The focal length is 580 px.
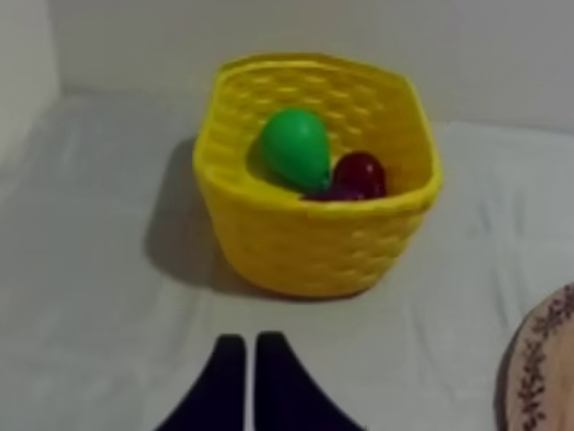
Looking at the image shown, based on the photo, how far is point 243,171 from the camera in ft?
1.840

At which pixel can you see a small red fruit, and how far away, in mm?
[361,171], 521 mm

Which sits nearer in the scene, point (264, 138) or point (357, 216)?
point (357, 216)

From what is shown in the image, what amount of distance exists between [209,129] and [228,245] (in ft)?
0.323

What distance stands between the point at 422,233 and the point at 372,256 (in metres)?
0.117

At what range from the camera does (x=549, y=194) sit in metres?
0.580

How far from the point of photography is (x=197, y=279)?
0.478m

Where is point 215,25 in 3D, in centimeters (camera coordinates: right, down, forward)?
(-8.2, -22.3, 64.5)

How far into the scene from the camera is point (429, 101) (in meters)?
0.679

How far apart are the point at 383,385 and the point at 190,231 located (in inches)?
8.97

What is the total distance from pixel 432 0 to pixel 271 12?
186mm

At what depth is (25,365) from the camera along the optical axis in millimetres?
400

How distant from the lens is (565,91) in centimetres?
64.9

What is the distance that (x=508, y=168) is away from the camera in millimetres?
614

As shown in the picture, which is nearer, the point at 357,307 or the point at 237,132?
the point at 357,307

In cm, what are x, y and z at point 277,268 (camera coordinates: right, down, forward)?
(-0.7, 4.1, 44.3)

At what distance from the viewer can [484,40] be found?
626 millimetres
